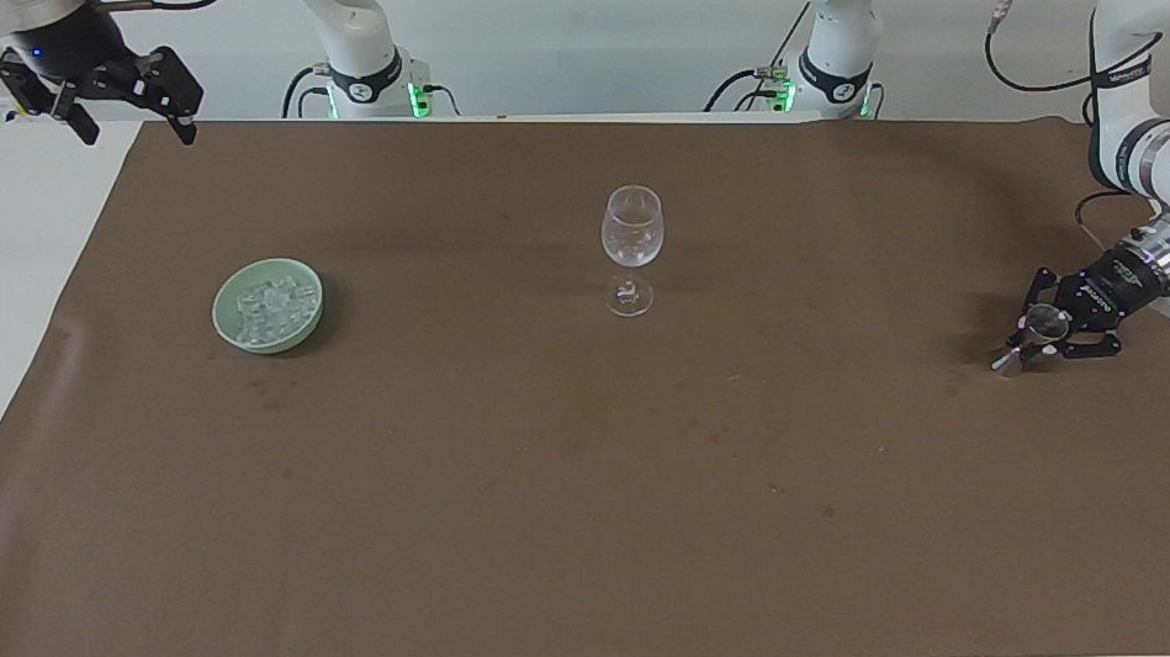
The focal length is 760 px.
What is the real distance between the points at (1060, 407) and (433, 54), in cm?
154.0
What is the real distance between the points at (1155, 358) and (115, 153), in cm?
154.4
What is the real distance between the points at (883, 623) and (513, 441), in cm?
45.6
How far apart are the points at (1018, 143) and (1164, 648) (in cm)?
75.3
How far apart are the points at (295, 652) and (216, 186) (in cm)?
69.2
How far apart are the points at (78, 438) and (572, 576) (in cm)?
61.8
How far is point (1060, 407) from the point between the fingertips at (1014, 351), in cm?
9.5
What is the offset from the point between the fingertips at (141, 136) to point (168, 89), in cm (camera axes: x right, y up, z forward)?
6.7, 2.8, -7.1
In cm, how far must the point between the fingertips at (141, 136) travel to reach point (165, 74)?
11.5
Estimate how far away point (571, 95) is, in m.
2.010
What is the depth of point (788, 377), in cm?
98.3
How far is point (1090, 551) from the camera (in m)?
0.859
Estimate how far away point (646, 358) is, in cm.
99.5
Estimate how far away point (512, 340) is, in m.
1.004
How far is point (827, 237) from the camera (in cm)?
111.7
